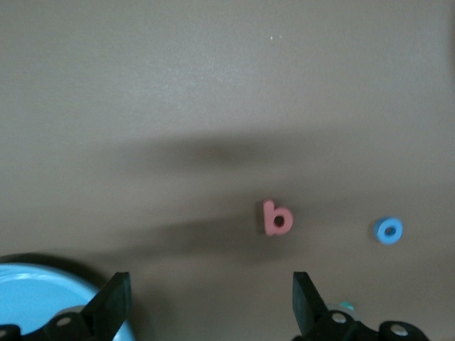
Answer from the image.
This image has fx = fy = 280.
The in-plane displacement between the gripper axis and the blue plate near column 32, row 302 amounts to 167 millimetres to the left and 60 millimetres down.
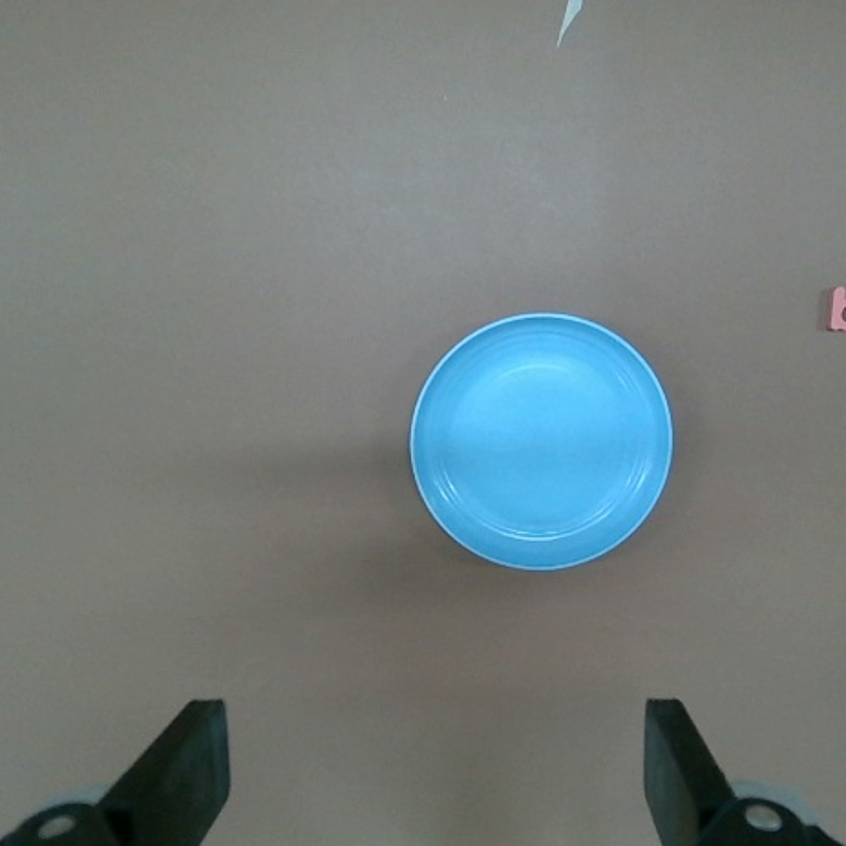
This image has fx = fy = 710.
The in-plane displacement between the gripper axis and the blue plate near column 539, row 439 amounts to 54 millimetres to the right and 34 millimetres up.
